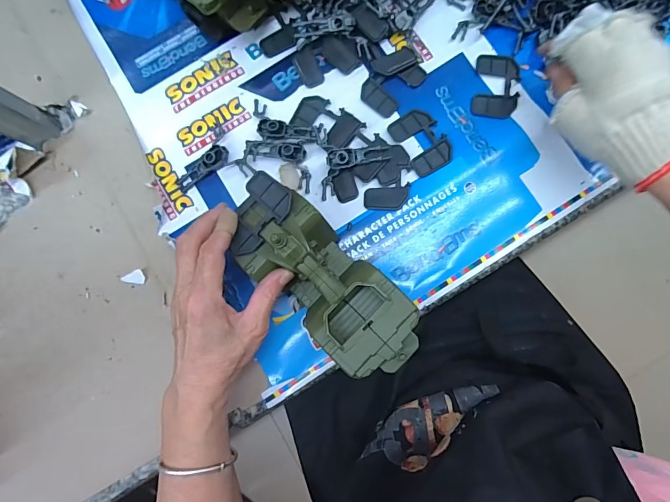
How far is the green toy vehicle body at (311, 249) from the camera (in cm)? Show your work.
Opposite edges: (246, 182), (416, 352)
Real size: about 20.9 cm
Apparent size = sqrt((416 - 246)^2 + (352 - 182)^2) = 240 px
Focal length: about 390 px
Depth = focal length * real size / apparent size = 390 * 20.9 / 240 = 34.0 cm
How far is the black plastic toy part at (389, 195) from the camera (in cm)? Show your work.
Opposite edges: (363, 201), (409, 196)
Real size: about 4.7 cm
Apparent size = sqrt((409 - 363)^2 + (201 - 196)^2) = 46 px
Depth = focal length * real size / apparent size = 390 * 4.7 / 46 = 39.8 cm
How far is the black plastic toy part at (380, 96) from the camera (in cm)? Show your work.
Opposite edges: (362, 84), (392, 114)
Real size: about 4.5 cm
Apparent size = sqrt((392 - 362)^2 + (114 - 84)^2) = 42 px
Depth = focal length * real size / apparent size = 390 * 4.5 / 42 = 41.8 cm
